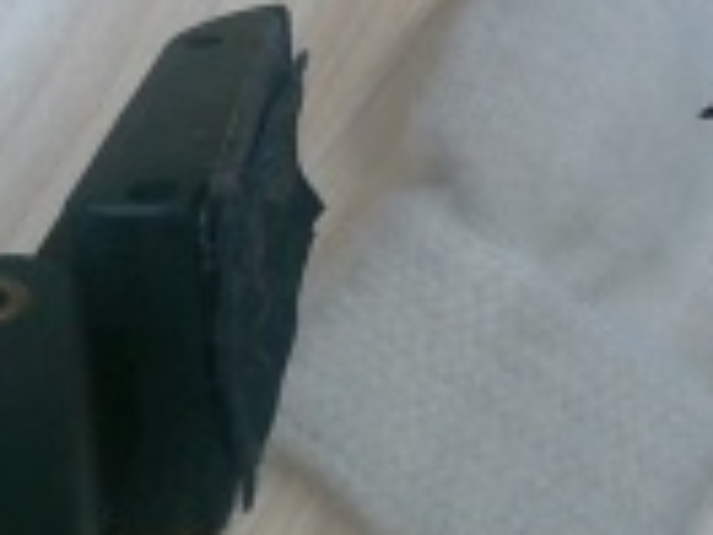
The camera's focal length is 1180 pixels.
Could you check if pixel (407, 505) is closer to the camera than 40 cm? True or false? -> True
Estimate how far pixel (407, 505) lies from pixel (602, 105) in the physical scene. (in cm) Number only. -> 7
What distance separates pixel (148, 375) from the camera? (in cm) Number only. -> 8
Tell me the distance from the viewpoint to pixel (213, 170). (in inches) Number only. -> 3
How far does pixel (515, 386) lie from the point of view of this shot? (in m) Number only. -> 0.20
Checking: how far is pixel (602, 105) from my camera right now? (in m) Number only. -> 0.20
